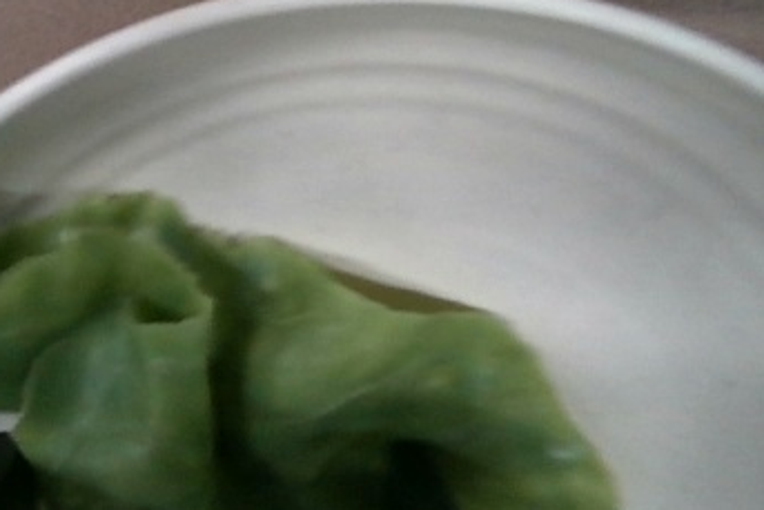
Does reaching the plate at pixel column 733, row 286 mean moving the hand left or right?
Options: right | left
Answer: right
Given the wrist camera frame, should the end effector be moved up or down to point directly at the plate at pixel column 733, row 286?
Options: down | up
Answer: up
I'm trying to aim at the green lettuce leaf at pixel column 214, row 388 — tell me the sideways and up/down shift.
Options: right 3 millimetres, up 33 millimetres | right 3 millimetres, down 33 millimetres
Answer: right 3 millimetres, up 33 millimetres
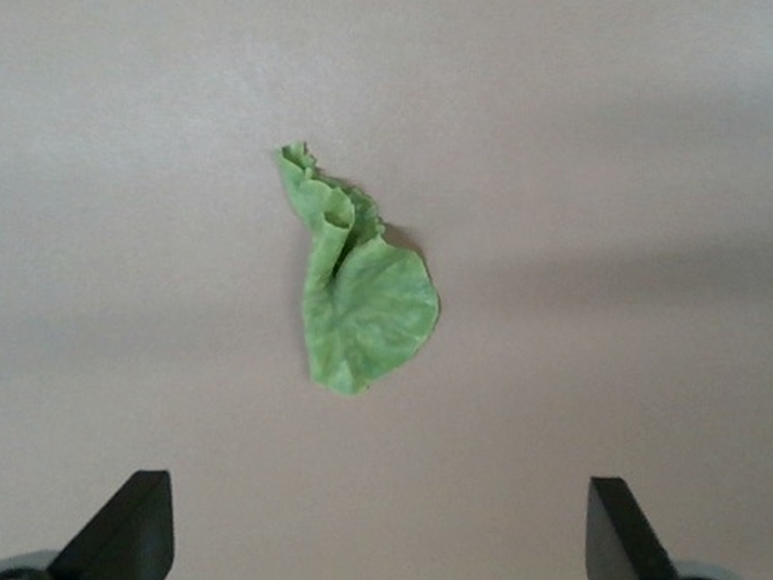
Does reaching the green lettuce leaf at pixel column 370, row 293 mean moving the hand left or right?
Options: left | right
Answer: left
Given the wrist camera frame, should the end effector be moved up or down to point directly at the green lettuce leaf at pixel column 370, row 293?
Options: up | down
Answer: up
